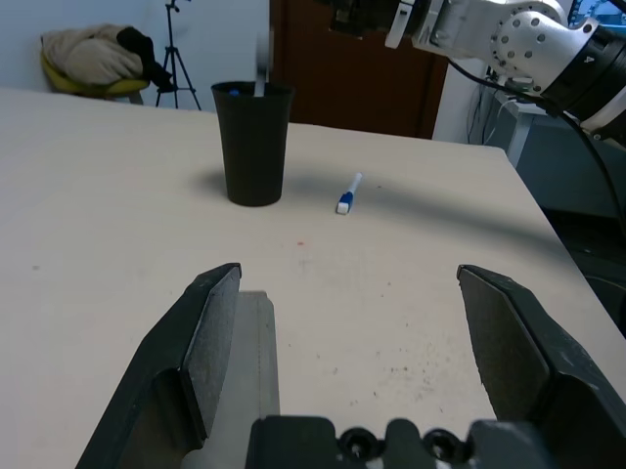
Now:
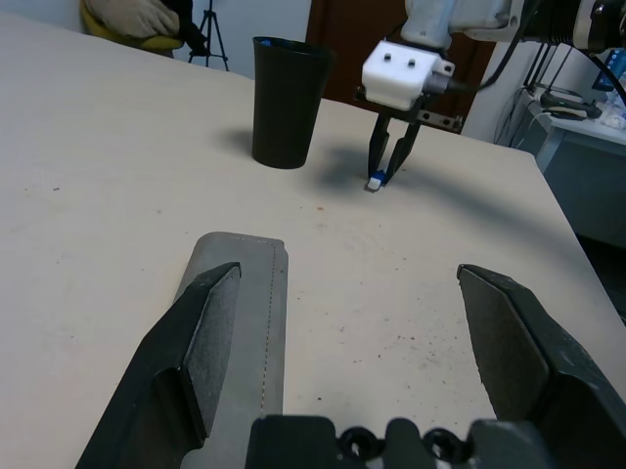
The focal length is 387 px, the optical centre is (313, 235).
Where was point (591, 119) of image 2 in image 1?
hidden
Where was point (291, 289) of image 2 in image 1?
[281, 336]
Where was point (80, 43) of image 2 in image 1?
[44, 103]
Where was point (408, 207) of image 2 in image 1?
[387, 227]
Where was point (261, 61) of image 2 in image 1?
[221, 108]
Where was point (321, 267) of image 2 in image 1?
[307, 307]
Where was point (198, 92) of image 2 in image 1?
[167, 137]
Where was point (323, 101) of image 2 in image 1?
[290, 127]
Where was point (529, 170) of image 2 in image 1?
[501, 166]
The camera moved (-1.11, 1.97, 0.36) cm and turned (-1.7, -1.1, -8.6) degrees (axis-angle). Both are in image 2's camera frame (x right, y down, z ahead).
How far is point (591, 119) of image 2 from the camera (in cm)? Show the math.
In image 1: hidden, so can't triangulate
Estimated depth ≈ 136.4 cm
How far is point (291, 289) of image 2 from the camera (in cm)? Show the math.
In image 1: (281, 336)
Lens distortion: small
Without the rotation = (281, 336) rotated by (1.7, 1.1, 8.6) degrees = (275, 318)
Disparity in y = 318 - 289 = 29 px
Pixels from centre = 318 - 235 = 83 px
Depth = (focal length * move down - pixels from centre * move ahead) / disparity = (387 * 1.97 - 83 * 0.36) / 29 = (762.39 - 29.88) / 29 = 732.51 / 29 = 25.3 cm
